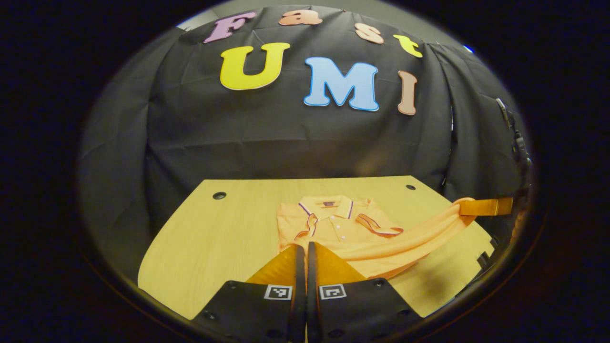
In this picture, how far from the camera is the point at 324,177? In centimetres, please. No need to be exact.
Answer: ~78 cm
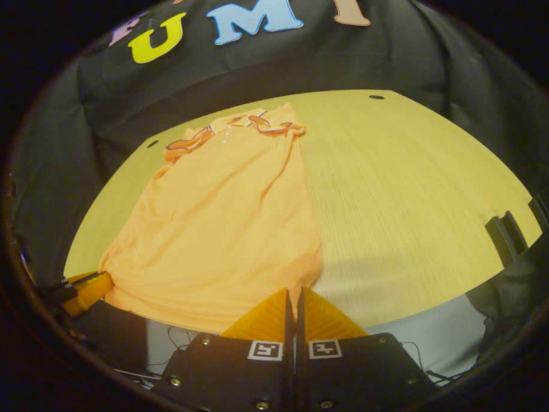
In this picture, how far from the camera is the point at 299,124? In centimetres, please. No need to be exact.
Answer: ~33 cm
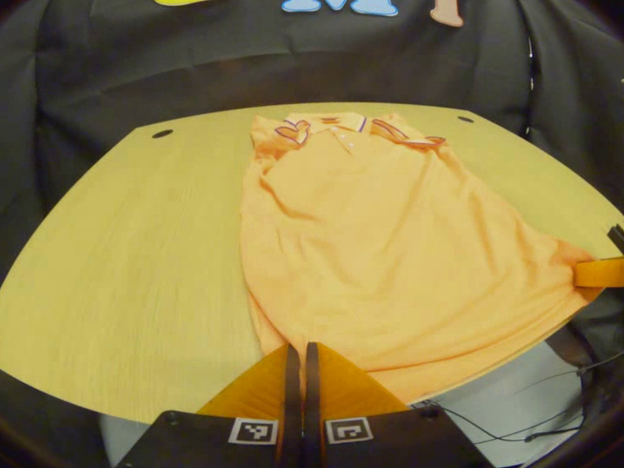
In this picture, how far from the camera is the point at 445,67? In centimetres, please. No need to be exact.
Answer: ~68 cm
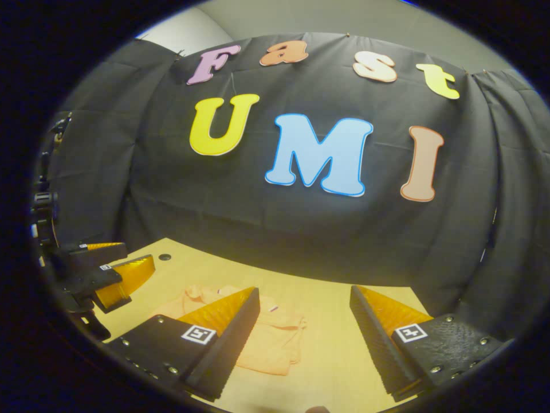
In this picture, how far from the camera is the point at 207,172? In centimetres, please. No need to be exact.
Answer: ~69 cm
